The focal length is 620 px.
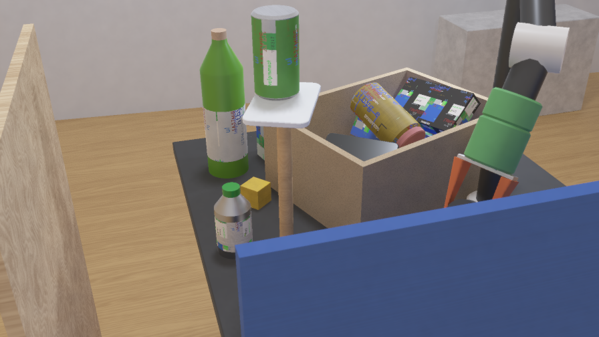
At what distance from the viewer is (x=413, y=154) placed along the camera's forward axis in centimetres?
108.8

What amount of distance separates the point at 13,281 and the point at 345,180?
21.42 inches

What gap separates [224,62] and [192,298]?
1293 millimetres

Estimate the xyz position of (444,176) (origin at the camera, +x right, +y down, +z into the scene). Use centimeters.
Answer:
(27.3, 1.4, 117.1)

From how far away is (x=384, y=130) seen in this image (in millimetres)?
1195

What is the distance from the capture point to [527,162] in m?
1.39

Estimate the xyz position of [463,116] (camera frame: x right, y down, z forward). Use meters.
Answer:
(0.320, -0.101, 1.213)

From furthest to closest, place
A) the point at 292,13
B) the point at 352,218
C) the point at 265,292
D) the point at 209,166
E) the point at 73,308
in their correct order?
the point at 209,166 → the point at 73,308 → the point at 352,218 → the point at 292,13 → the point at 265,292

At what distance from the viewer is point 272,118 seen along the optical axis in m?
0.84

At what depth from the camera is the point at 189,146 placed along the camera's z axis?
4.833ft

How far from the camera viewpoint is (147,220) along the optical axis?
2.75 m

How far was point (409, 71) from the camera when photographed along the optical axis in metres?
1.42

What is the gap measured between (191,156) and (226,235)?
0.41 metres

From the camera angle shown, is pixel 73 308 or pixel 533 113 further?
pixel 73 308

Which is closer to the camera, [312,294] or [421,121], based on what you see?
[312,294]

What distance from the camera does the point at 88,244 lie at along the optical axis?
2.60 meters

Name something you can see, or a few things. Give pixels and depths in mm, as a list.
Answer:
- can (275, 51): 852 mm
- cube (257, 192): 1204 mm
- jar (385, 116): 1196 mm
- bottle (224, 109): 1258 mm

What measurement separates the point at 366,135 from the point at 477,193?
27.6cm
